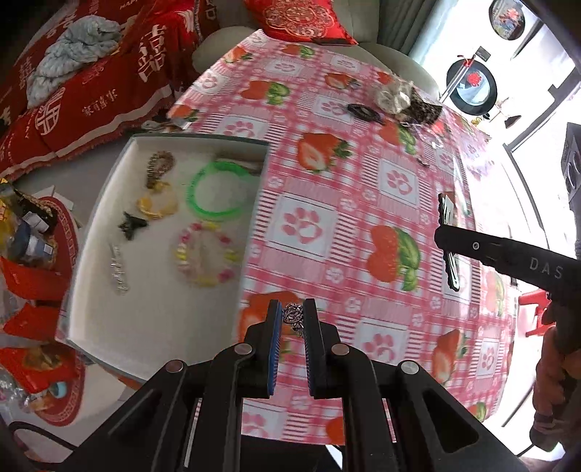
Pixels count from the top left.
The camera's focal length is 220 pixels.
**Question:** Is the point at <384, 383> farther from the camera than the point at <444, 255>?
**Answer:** No.

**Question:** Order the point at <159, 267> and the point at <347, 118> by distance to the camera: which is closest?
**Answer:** It's the point at <159, 267>.

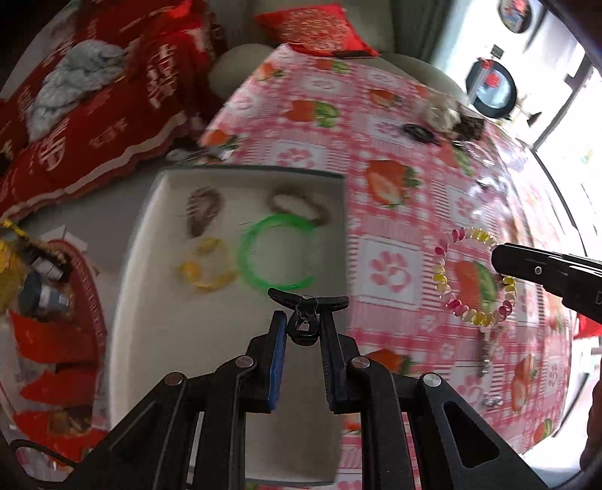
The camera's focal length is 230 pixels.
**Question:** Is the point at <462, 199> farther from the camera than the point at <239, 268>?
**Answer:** Yes.

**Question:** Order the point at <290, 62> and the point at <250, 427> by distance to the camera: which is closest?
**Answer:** It's the point at <250, 427>.

